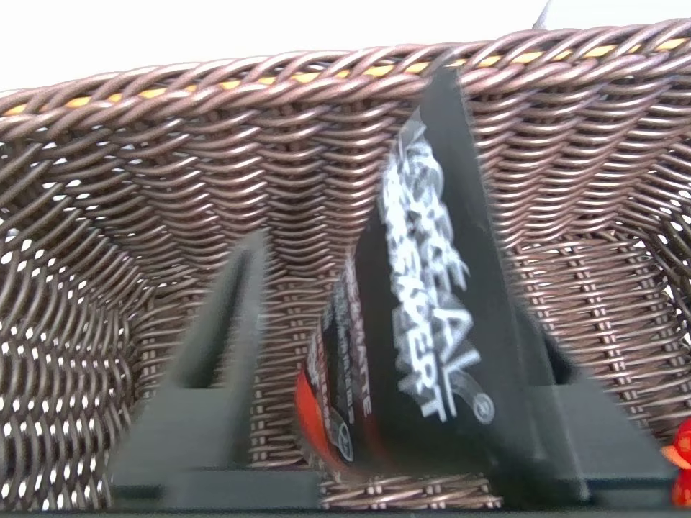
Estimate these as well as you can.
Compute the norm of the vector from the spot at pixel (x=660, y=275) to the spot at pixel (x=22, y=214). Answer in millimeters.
around 250 mm

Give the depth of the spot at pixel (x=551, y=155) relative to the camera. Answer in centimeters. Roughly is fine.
around 17 cm

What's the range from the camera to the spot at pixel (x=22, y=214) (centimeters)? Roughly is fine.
around 13 cm

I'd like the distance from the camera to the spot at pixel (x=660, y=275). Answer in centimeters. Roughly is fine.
around 21 cm

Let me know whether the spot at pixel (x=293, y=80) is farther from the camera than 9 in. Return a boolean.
false

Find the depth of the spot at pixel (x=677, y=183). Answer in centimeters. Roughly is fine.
around 19 cm

